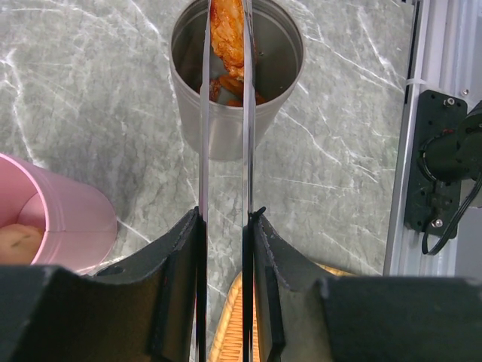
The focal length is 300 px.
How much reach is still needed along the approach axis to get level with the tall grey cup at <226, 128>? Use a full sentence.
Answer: To be level with the tall grey cup at <226, 128>, the gripper must still advance 110 mm.
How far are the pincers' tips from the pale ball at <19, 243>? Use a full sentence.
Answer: The distance from the fingertips to the pale ball at <19, 243> is 229 mm.
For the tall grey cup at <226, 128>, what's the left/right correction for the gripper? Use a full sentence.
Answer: Seen from the wrist camera, the tall grey cup at <226, 128> is offset from the fingertips by 7 mm left.
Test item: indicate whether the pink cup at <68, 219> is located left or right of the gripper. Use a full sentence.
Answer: Horizontally, the pink cup at <68, 219> is offset from the gripper to the left.
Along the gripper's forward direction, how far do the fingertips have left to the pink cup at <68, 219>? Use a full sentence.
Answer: The approach depth from the fingertips to the pink cup at <68, 219> is about 31 mm.
